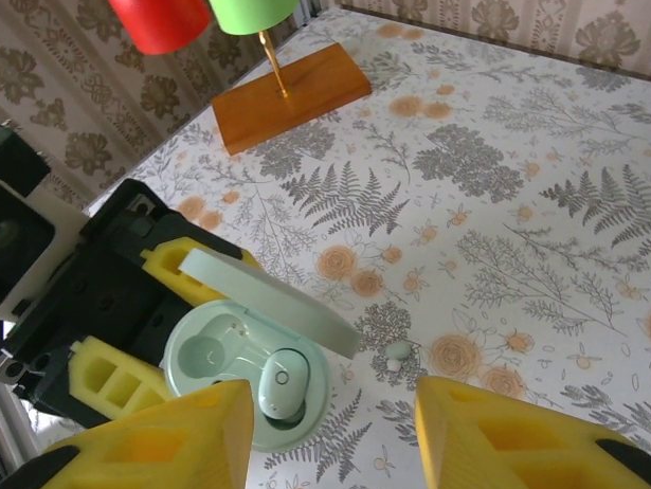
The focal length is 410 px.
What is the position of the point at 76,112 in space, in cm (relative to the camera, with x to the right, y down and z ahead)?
(-35.5, -18.8, 58.5)

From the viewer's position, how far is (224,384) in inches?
3.39

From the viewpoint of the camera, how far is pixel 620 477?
5.4cm

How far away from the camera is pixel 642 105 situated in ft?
1.44

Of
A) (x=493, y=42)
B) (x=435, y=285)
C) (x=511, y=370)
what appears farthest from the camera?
(x=493, y=42)

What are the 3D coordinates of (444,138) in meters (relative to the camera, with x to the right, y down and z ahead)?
(0.140, -0.125, 0.484)

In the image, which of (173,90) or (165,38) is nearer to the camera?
(165,38)

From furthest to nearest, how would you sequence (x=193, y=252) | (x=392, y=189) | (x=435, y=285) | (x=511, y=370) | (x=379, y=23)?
(x=379, y=23) > (x=392, y=189) > (x=435, y=285) > (x=511, y=370) > (x=193, y=252)

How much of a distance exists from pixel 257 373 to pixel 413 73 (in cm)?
52.8

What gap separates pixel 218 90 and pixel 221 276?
69.8 centimetres

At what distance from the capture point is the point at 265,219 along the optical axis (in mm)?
485

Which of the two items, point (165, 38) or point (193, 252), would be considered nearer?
point (193, 252)

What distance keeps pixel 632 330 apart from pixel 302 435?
0.32m

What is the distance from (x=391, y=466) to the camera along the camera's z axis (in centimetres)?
31.7

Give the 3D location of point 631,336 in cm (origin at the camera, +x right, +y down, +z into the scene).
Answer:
(24.3, 7.3, 32.3)

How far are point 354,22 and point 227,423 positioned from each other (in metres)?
0.72

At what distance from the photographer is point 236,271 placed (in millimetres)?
112

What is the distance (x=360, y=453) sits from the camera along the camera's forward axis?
1.073 feet

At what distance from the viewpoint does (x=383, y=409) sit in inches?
13.42

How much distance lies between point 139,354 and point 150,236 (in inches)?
2.26

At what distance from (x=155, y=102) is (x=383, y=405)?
0.58m

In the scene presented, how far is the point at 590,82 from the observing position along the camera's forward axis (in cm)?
47.6

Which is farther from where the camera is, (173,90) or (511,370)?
(173,90)
